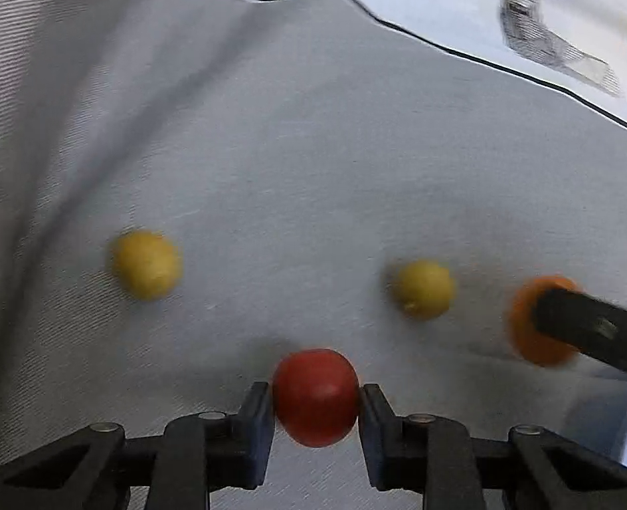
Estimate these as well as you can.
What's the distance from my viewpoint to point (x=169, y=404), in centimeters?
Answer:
The distance between the lens and point (x=169, y=404) is 18.1 cm.
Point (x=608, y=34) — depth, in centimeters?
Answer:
The camera sees point (x=608, y=34) at a depth of 36.9 cm.
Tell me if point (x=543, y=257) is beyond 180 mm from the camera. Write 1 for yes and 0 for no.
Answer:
1
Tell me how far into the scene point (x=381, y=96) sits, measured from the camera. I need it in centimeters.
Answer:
The depth of point (x=381, y=96) is 27.3 cm.
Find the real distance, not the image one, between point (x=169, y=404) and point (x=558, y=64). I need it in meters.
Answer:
Measured in 3D, the distance from point (x=169, y=404) to point (x=558, y=64) is 0.369 m.
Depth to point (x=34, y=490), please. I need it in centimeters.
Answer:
The distance from the camera to point (x=34, y=490) is 6.4 cm.
